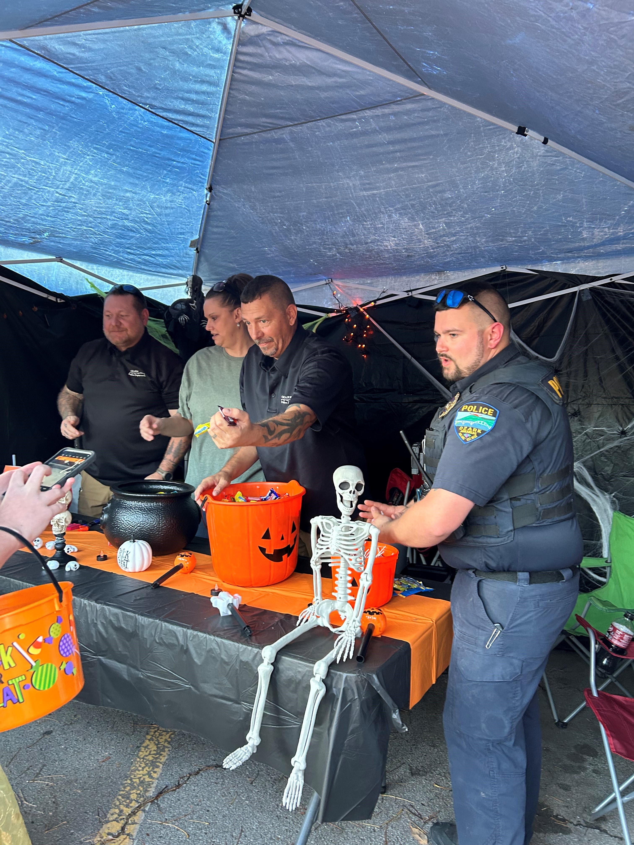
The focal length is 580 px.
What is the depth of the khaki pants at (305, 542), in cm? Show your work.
Edges: (306, 531), (304, 556)
True size ≈ 11.9 cm
Apparent size = √((306 - 304)² + (556 - 531)²) = 25 px
Depth = focal length × true size / apparent size = 580 × 11.9 / 25 = 276.1 cm
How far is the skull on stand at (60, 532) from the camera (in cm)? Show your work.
Edges: (67, 492), (76, 570)
True size ≈ 34.1 cm
Apparent size = √((76 - 67)² + (570 - 492)²) = 79 px
Depth = focal length × true size / apparent size = 580 × 34.1 / 79 = 250.4 cm
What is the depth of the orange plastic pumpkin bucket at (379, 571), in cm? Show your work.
Edges: (331, 573), (395, 573)
True size ≈ 21.9 cm
Apparent size = 395 - 331 = 64 px
Depth = focal length × true size / apparent size = 580 × 21.9 / 64 = 198.5 cm
